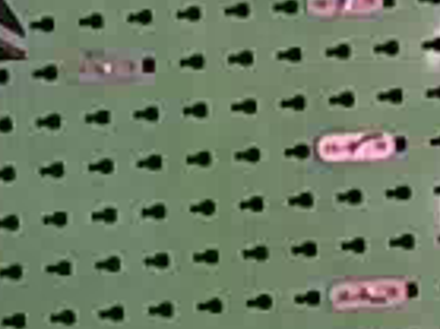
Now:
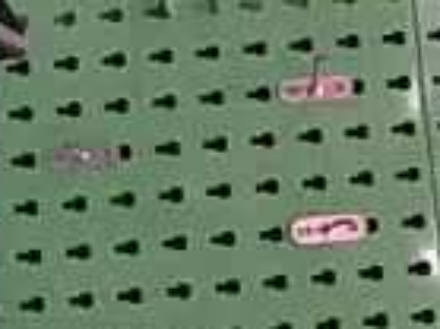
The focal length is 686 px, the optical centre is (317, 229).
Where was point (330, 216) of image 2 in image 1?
[357, 134]
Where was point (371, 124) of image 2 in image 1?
[402, 40]
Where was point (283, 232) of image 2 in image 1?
[309, 150]
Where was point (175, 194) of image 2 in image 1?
[200, 109]
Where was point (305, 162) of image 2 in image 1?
[332, 79]
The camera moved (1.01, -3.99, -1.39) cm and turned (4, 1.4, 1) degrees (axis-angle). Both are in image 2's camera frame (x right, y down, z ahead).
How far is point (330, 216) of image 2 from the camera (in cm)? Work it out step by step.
Same point in image 1: (357, 134)
Lens distortion: small
Without the rotation = (357, 134) rotated by (-4, -1.4, -1) degrees = (339, 182)
Disparity in y = 182 - 216 = -34 px
Pixels from centre = 182 - 229 = -47 px
Depth = (focal length × move down - pixels from centre × move ahead) / disparity = (686 × (-3.99) - (-47) × (-1.39)) / (-34) = (-2737.14 - 65.33) / (-34) = -2802.47 / (-34) = 82.4 cm
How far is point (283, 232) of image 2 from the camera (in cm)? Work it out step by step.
Same point in image 1: (309, 150)
Lens distortion: small
Without the rotation = (309, 150) rotated by (-4, -1.4, -1) degrees = (291, 198)
Disparity in y = 198 - 232 = -34 px
Pixels from centre = 198 - 229 = -31 px
Depth = (focal length × move down - pixels from centre × move ahead) / disparity = (686 × (-3.99) - (-31) × (-1.39)) / (-34) = (-2737.14 - 43.09) / (-34) = -2780.23 / (-34) = 81.8 cm
